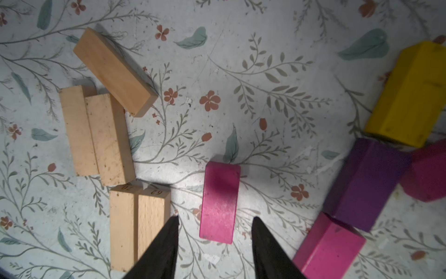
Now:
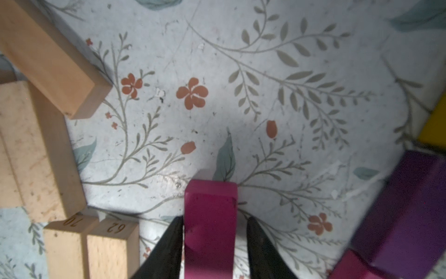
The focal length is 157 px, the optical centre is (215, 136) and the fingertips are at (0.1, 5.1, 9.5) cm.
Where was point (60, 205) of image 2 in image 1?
[122, 174]
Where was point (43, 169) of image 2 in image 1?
[114, 149]
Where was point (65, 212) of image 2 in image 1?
[125, 179]
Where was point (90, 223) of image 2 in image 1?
[138, 189]
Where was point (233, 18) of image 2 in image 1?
[237, 53]
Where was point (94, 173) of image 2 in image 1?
[142, 155]
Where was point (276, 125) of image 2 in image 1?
[266, 121]
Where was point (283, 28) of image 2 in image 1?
[269, 59]
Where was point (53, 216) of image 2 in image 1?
[117, 181]
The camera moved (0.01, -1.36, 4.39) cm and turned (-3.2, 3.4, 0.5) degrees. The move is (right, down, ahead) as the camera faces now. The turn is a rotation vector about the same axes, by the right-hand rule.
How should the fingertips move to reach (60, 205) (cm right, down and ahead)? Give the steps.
In image 1: (122, 174)
Lens distortion: small
Corrected for the turn = (122, 174) rotated by (3.2, -3.4, -0.5) degrees = (111, 167)
Shift in x = 111 − 60 = 51 px
Pixels from centre = 111 − 215 = -104 px
Depth = (focal length × move right − pixels from centre × move ahead) ÷ shift = (157 × 0.01 − (-104) × 4.39) ÷ 51 = (1.57 − (-456.56)) ÷ 51 = 458.13 ÷ 51 = 9.0 cm
Right of the camera ≈ -8.9 cm
Down from the camera ≈ 3.7 cm
Offset = (right, down, depth) − fingertips = (-8.9, 3.7, 9.0) − (0.1, 5.1, 9.5) = (-9.0, -1.4, -0.5) cm
Would the fingertips close on that exact spot? no
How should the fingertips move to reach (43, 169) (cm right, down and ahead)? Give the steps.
In image 1: (114, 149)
Lens distortion: small
Corrected for the turn = (114, 149) rotated by (3.2, -3.4, -0.5) degrees = (101, 142)
Shift in x = 101 − 43 = 58 px
Pixels from centre = 101 − 215 = -114 px
Depth = (focal length × move right − pixels from centre × move ahead) ÷ shift = (157 × 0.01 − (-114) × 4.39) ÷ 58 = (1.57 − (-500.46)) ÷ 58 = 502.03 ÷ 58 = 8.7 cm
Right of the camera ≈ -9.6 cm
Down from the camera ≈ 1.7 cm
Offset = (right, down, depth) − fingertips = (-9.6, 1.7, 8.7) − (0.1, 5.1, 9.5) = (-9.7, -3.4, -0.8) cm
Would the fingertips close on that exact spot? no
